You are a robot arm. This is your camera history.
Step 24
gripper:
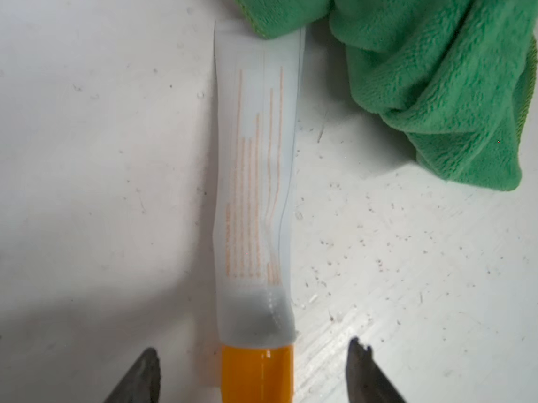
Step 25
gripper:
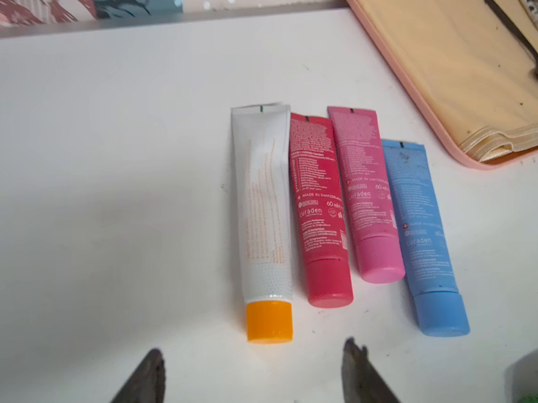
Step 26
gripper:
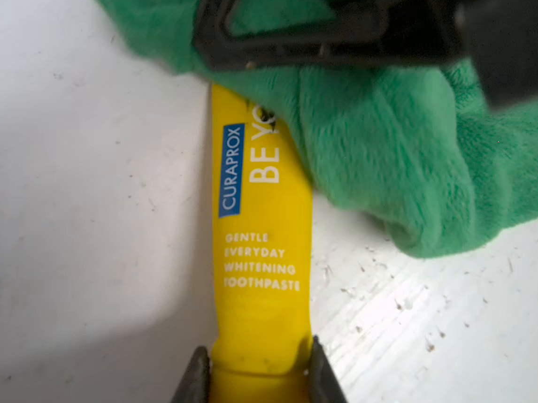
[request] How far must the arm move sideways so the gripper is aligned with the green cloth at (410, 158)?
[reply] right 0.045 meters
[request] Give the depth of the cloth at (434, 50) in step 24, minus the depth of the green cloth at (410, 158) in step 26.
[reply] 0.027 meters
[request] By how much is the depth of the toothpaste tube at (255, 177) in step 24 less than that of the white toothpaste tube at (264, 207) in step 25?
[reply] 0.075 meters
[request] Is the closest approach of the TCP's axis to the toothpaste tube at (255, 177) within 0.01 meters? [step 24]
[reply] no
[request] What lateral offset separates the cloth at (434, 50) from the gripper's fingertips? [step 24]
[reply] right 0.068 meters
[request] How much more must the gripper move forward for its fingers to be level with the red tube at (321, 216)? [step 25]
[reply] 0.122 meters
